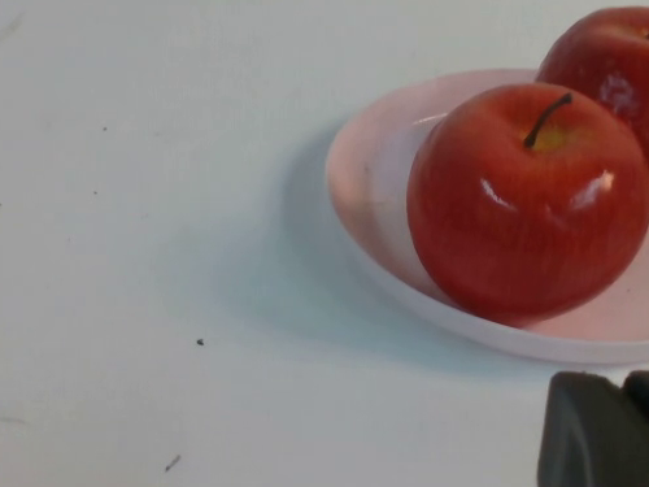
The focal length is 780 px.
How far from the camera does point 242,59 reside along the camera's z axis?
43.1 centimetres

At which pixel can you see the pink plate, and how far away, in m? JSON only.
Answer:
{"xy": [366, 175], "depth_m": 0.346}

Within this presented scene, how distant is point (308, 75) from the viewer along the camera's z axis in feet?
1.376

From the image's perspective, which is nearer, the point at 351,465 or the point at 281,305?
the point at 351,465

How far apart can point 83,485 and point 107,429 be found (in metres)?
0.020

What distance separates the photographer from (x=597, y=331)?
0.284 metres

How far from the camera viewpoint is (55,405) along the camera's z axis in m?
0.254

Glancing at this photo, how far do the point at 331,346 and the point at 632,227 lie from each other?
0.346 ft

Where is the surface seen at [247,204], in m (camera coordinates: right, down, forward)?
(-0.033, -0.017, 0.335)

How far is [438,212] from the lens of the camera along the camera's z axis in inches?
10.02

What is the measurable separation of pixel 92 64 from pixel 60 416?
0.234m

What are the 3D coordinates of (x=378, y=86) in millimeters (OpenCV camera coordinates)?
(28, -82, 412)

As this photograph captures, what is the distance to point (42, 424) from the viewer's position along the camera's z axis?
9.78 inches

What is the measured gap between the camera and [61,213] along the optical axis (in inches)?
12.93

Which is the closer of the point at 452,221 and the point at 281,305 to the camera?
the point at 452,221

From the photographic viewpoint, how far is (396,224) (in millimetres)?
325

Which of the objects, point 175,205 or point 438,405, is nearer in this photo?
point 438,405

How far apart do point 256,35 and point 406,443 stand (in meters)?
0.284
